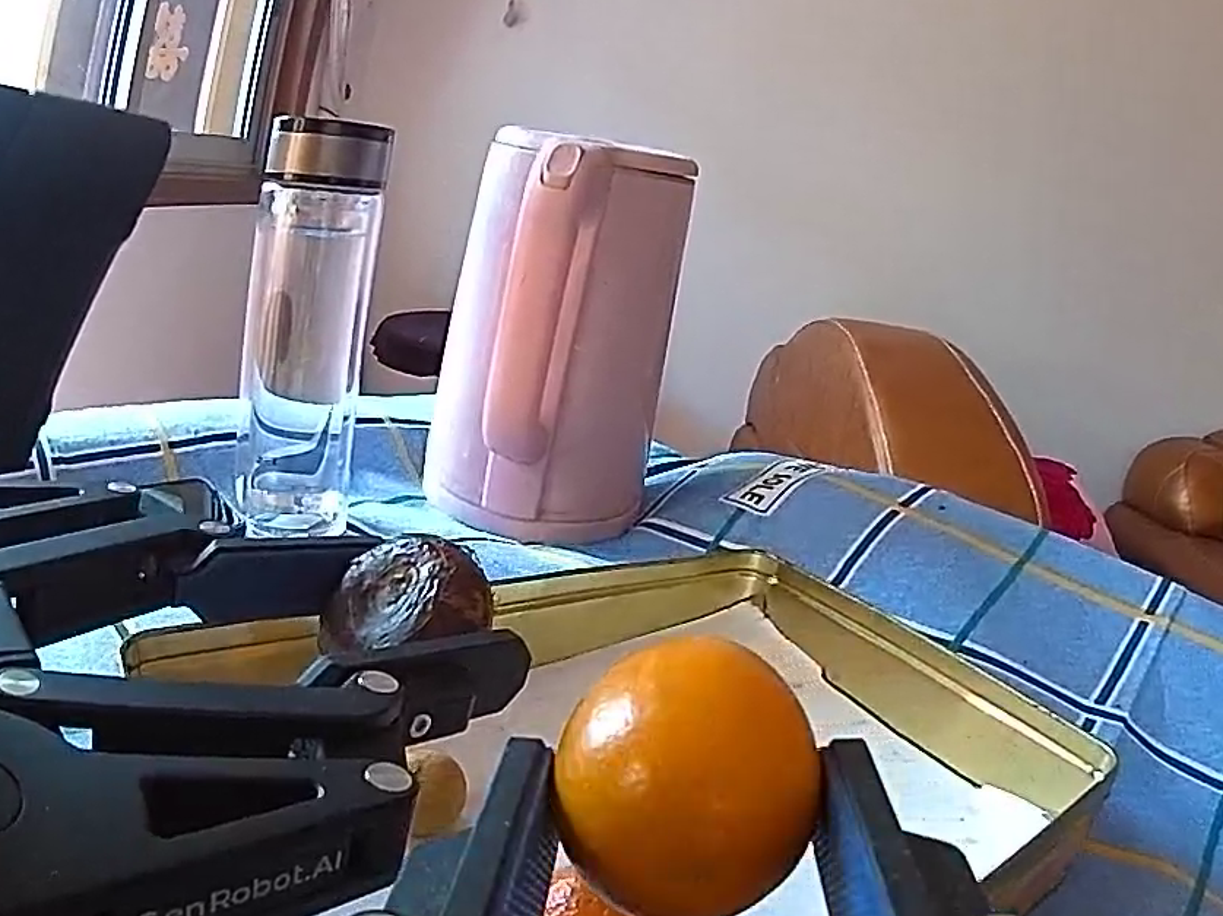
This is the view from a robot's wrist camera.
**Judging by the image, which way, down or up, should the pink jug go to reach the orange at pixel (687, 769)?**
down

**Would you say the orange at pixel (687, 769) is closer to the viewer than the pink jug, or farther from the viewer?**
closer

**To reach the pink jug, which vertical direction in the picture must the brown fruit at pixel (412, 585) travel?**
up

